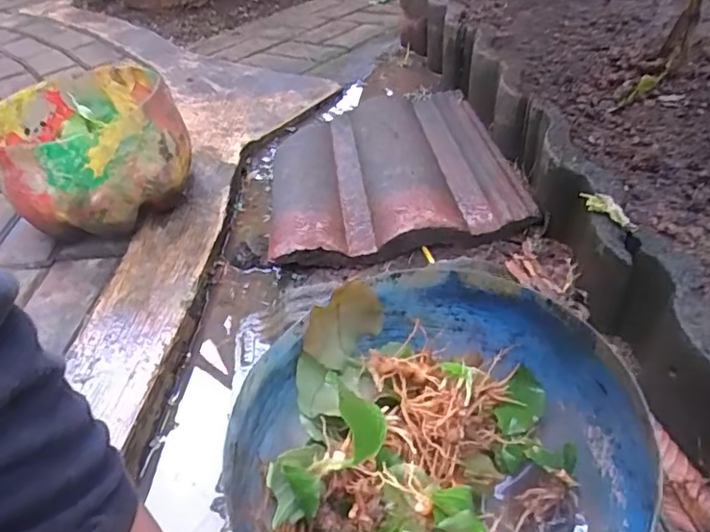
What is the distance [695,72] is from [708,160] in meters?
0.155

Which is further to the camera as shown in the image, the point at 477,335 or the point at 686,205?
the point at 686,205

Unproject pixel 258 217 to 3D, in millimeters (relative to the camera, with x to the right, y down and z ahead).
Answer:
(-146, -73, 857)

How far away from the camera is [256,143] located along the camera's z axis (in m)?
1.005

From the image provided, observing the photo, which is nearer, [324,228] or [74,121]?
[324,228]

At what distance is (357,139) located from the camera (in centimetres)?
94.9

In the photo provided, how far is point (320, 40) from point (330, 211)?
0.954 metres

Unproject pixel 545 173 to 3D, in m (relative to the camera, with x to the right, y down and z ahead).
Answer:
(0.227, -0.110, 0.668)

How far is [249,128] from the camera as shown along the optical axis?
1.063 meters

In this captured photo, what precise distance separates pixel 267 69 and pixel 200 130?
1.310 feet

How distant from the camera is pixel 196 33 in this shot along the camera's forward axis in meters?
1.819

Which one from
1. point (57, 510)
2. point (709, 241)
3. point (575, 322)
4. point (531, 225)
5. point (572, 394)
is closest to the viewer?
point (57, 510)

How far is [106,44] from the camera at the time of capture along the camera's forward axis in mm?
1581

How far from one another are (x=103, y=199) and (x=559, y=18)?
97.3cm

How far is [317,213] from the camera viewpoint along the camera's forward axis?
29.57 inches

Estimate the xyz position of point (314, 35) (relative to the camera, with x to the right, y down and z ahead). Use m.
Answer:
(-0.116, -0.655, 1.589)

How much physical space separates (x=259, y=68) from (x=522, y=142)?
782 millimetres

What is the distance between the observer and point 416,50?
136.1 centimetres

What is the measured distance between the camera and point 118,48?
1.510 m

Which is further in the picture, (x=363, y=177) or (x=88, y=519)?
(x=363, y=177)

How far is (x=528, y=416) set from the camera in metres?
0.420

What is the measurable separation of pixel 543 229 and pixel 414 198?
6.42 inches

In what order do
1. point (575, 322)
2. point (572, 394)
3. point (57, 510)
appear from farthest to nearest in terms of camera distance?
point (572, 394)
point (575, 322)
point (57, 510)
